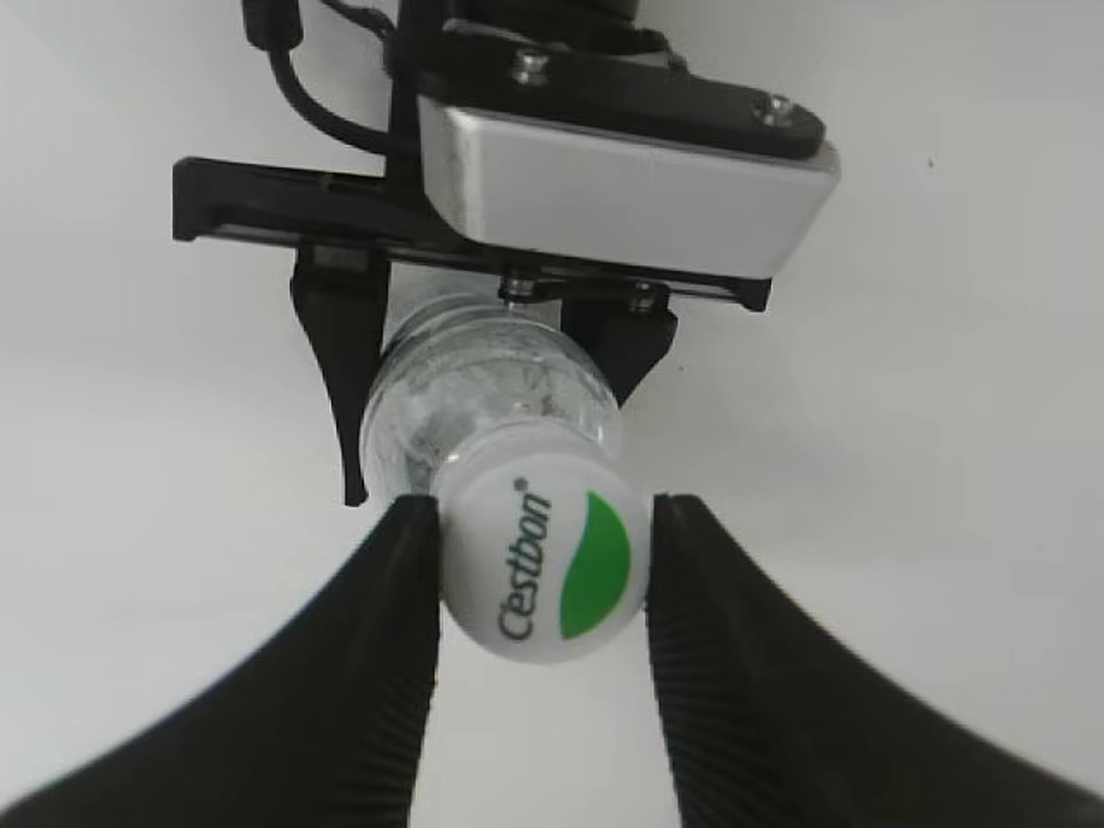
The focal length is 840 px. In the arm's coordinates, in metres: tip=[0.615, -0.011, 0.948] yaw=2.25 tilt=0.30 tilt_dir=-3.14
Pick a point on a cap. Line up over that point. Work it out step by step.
Cap: pixel (547, 556)
Where the gripper would land: (548, 559)
Offset right in the picture ≈ -0.004 m
Offset up in the picture ≈ 0.007 m
Picture right, in the arm's axes = (cos(yaw), sin(yaw)) = (cos(2.25), sin(2.25)) = (-0.628, 0.778)
Picture up, in the arm's axes = (-sin(yaw), cos(yaw)) = (-0.778, -0.628)
Move = offset right × picture right + offset up × picture up = -0.004 × (-0.628, 0.778) + 0.007 × (-0.778, -0.628) = (-0.003, -0.008) m
Target = tip + move = (0.615, -0.011) + (-0.003, -0.008) = (0.612, -0.019) m
Distance to move = √((-0.003)² + (-0.008)²) = 0.009 m
Lined up to begin with (within 0.02 m)? 0.009 < 0.02, so yes
